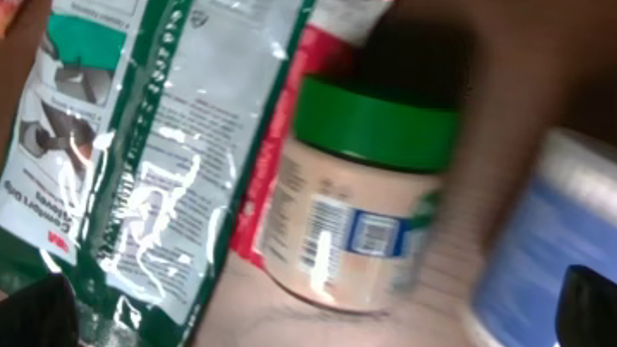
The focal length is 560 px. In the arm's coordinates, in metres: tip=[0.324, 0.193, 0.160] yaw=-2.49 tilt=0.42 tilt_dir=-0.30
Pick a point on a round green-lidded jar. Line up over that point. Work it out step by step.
Round green-lidded jar: pixel (366, 155)
Where the gripper would land: (384, 187)
Gap right in the picture ≈ -0.007 m
Gap up in the picture ≈ 0.013 m
Picture right, in the arm's axes = (cos(yaw), sin(yaw)) = (cos(-2.49), sin(-2.49)) = (-0.795, -0.606)
Picture up, in the arm's axes = (-sin(yaw), cos(yaw)) = (0.606, -0.795)
Move = gap right × picture right + gap up × picture up = -0.007 × (-0.795, -0.606) + 0.013 × (0.606, -0.795) = (0.013, -0.006) m
Target = tip + move = (0.324, 0.193) + (0.013, -0.006) = (0.337, 0.187) m
Length of the move = √(0.013² + (-0.006)²) = 0.014 m
Lined up before the move (within 0.02 m)? 0.014 < 0.02, so yes
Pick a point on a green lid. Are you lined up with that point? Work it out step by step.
Green lid: pixel (392, 134)
Where the gripper would land: (384, 187)
Gap right in the picture ≈ 0.002 m
Gap up in the picture ≈ 0.020 m
Picture right, in the arm's axes = (cos(yaw), sin(yaw)) = (cos(-2.49), sin(-2.49)) = (-0.795, -0.606)
Picture up, in the arm's axes = (-sin(yaw), cos(yaw)) = (0.606, -0.795)
Move = gap right × picture right + gap up × picture up = 0.002 × (-0.795, -0.606) + 0.020 × (0.606, -0.795) = (0.011, -0.017) m
Target = tip + move = (0.324, 0.193) + (0.011, -0.017) = (0.335, 0.176) m
Length of the move = √(0.011² + (-0.017)²) = 0.02025 m
Lined up (within 0.02 m)? 0.02025 ≥ 0.02, so no
